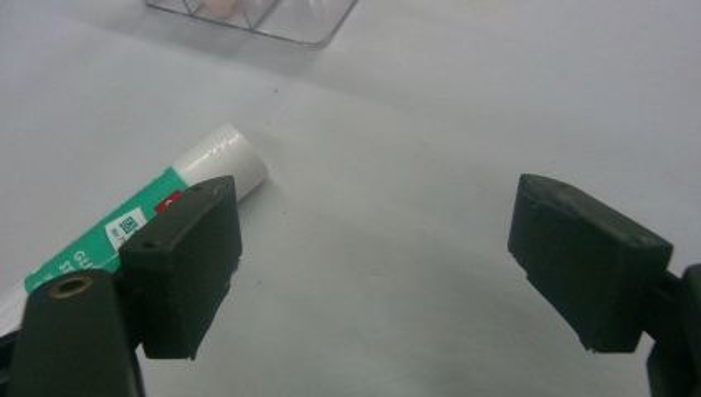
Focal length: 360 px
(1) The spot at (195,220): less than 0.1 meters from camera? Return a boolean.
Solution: True
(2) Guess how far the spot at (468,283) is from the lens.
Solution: ~12.1 centimeters.
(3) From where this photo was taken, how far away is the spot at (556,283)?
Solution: ~8.2 centimeters.
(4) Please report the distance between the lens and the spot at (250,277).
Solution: ~13.0 centimeters.
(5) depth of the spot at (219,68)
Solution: ~18.3 centimeters.
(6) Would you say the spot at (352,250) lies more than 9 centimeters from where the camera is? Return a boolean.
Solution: True
